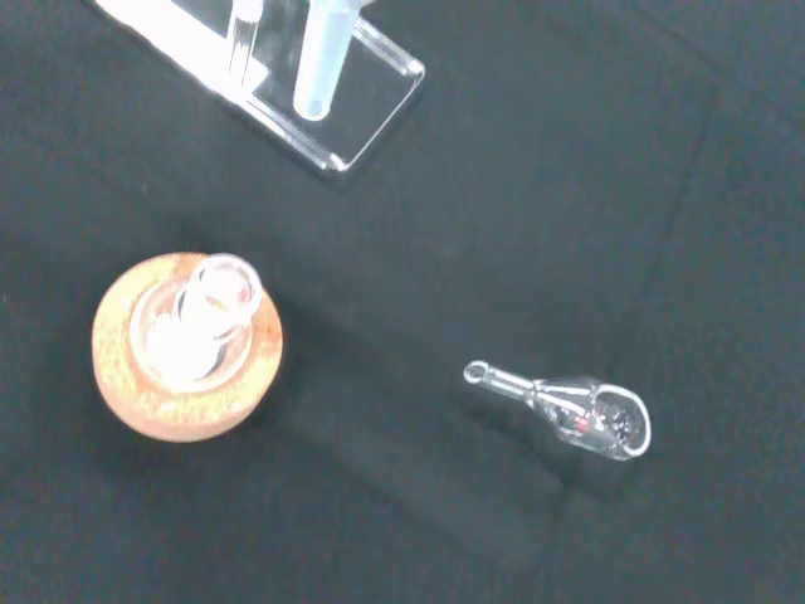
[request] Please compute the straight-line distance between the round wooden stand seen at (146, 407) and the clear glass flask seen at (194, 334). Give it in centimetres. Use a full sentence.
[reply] The vector from the round wooden stand seen at (146, 407) to the clear glass flask seen at (194, 334) has a length of 3.8 cm.
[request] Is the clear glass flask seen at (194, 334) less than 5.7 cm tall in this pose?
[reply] No
